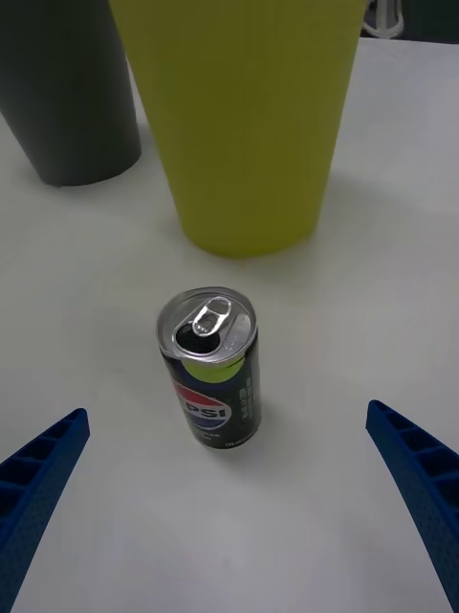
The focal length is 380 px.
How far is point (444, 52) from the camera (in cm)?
73.6
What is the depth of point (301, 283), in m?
0.35
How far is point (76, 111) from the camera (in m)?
0.44
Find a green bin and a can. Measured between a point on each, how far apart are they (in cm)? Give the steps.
Green bin: pixel (249, 124), depth ~ 26.9 cm
Can: pixel (209, 369), depth ~ 18.1 cm
Gap in the image plane ~ 16.3 cm
Depth gap = 26.9 - 18.1 = 8.8 cm
Distance = sqrt(gap in the image plane**2 + depth gap**2) = sqrt(16.3**2 + 8.8**2) = 18.5 cm
